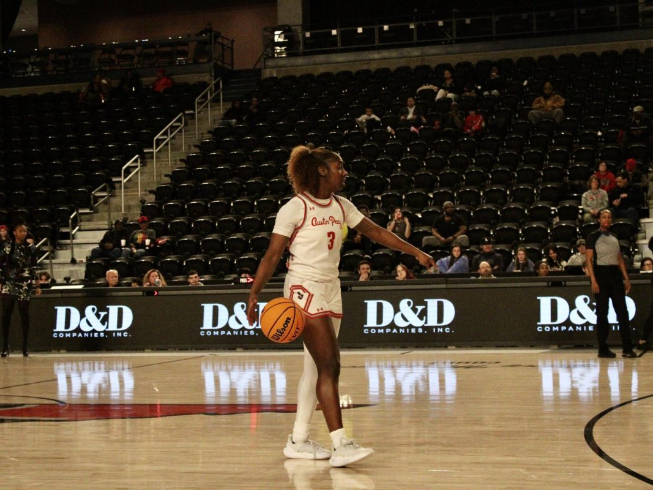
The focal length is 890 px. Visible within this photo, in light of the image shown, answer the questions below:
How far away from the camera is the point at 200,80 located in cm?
2668

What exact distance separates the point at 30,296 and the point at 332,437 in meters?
10.5

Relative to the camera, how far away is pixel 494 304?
12.8 metres

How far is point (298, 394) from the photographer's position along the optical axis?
16.8 feet

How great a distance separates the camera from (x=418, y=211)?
1690cm

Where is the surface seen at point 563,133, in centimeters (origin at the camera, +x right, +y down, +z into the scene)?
(485, -227, 1810)

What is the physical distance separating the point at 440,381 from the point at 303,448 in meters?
4.10

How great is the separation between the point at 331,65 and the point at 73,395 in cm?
1844

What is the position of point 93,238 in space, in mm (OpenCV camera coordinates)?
(-5307, -146, 20184)

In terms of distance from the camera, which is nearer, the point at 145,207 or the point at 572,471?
the point at 572,471

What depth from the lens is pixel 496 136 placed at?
61.9 feet

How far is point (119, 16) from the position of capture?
33.1m

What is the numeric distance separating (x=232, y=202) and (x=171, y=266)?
2813 mm

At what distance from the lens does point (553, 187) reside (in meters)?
16.3

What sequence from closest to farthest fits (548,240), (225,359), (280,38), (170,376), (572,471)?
(572,471), (170,376), (225,359), (548,240), (280,38)

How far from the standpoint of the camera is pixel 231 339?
1374 cm

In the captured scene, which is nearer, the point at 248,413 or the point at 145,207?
the point at 248,413

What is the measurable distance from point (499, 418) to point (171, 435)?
2.31 metres

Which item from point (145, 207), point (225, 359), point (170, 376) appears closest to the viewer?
point (170, 376)

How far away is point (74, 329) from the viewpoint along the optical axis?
47.6ft

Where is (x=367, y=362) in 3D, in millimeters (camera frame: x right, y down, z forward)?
(522, 1490, 11255)

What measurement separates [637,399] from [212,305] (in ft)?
26.2
